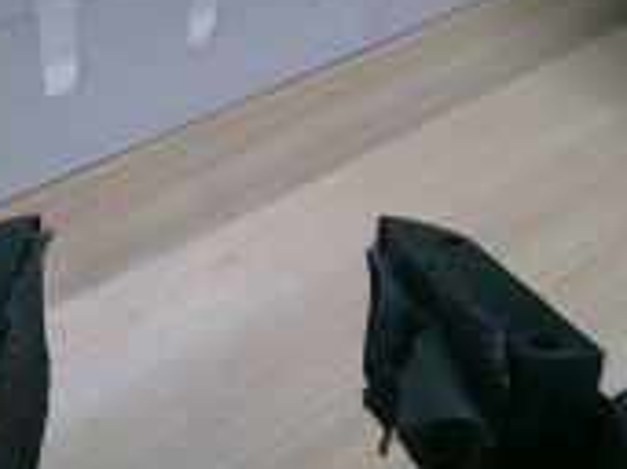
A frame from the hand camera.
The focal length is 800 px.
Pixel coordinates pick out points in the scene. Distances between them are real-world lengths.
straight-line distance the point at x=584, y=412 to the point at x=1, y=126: 5.0 in
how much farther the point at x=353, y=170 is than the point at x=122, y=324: 1.9 in
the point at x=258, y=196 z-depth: 8.1 in
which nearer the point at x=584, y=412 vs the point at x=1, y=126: the point at x=584, y=412
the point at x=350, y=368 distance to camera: 7.0 in
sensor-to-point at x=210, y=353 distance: 6.8 in
